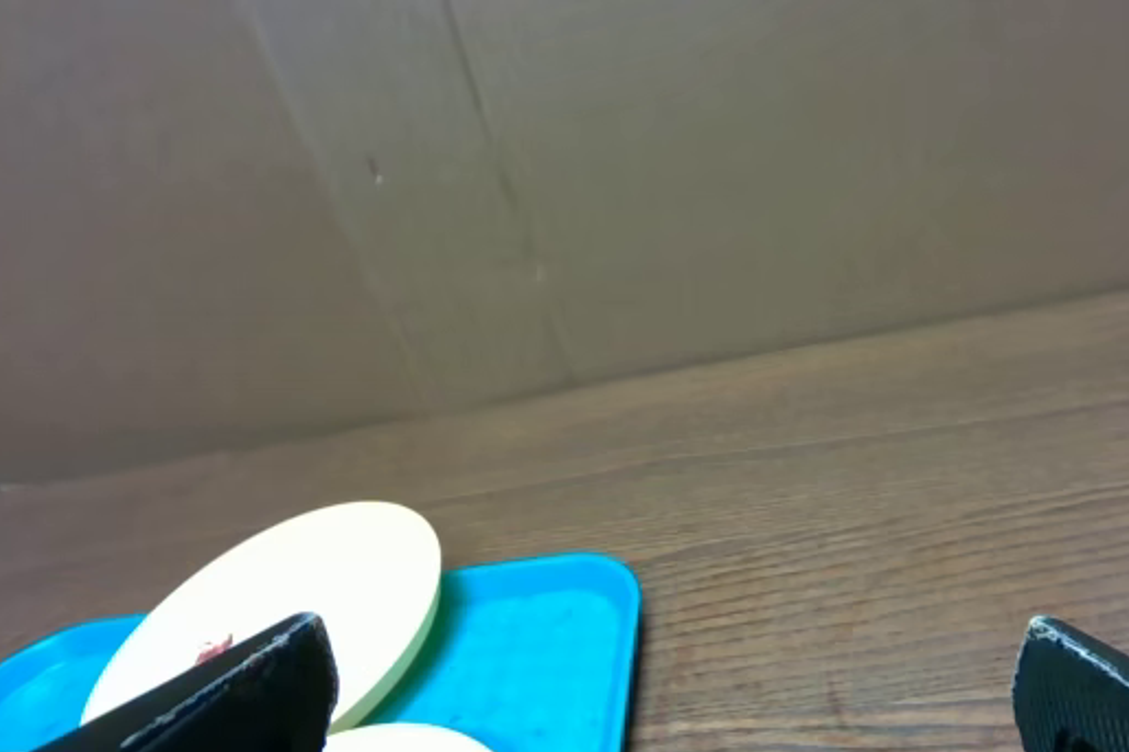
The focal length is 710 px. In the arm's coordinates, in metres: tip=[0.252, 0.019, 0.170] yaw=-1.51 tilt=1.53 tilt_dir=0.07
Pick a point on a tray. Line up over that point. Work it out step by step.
Tray: pixel (560, 636)
Spot straight below the gripper: below the picture
Error right in the picture ≈ -0.101 m
Error up in the picture ≈ 0.199 m
Picture right, in the arm's axes = (cos(yaw), sin(yaw)) = (cos(-1.51), sin(-1.51)) = (0.061, -0.998)
Picture up, in the arm's axes = (-sin(yaw), cos(yaw)) = (0.998, 0.061)
Move = error right × picture right + error up × picture up = -0.101 × (0.061, -0.998) + 0.199 × (0.998, 0.061) = (0.192, 0.113) m
Target = tip + move = (0.252, 0.019) + (0.192, 0.113) = (0.444, 0.132) m
Distance to move = √(0.192² + 0.113²) = 0.223 m
Lined up already (within 0.02 m)? 0.223 ≥ 0.02, so no
